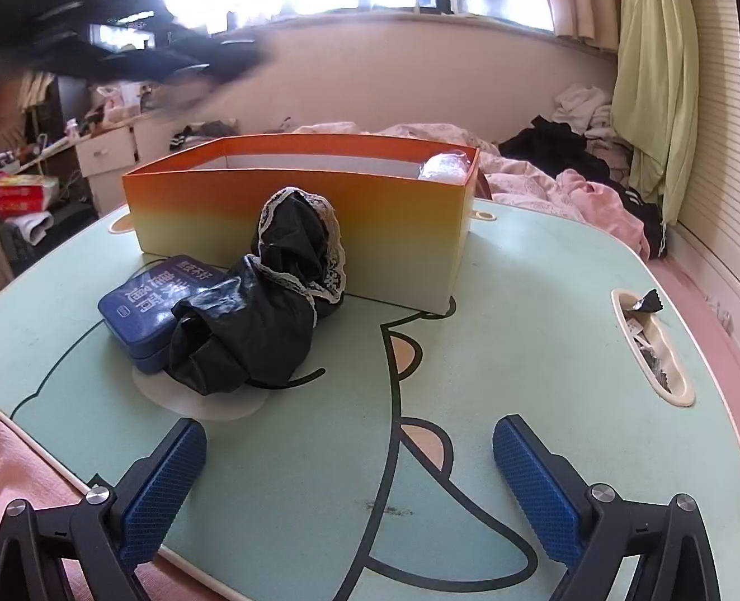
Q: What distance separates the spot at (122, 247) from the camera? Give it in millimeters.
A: 250 mm
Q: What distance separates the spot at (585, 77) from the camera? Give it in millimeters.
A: 932 mm
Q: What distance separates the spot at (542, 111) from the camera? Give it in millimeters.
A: 1071 mm
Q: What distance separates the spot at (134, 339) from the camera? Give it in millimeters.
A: 127 mm
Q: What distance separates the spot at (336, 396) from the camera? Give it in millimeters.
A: 133 mm
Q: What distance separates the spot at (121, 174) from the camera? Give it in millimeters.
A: 1037 mm
